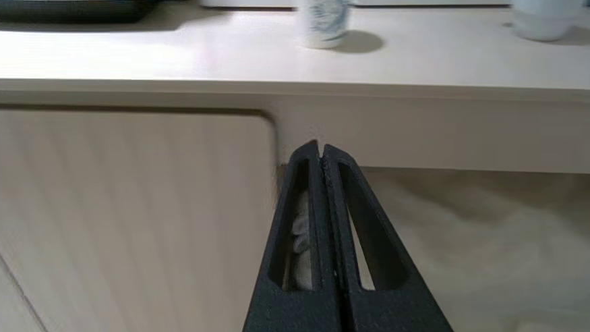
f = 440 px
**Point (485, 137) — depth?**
0.469 m

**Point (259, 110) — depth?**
0.464 m

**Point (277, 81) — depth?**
0.441 m

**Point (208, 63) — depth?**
0.480 m

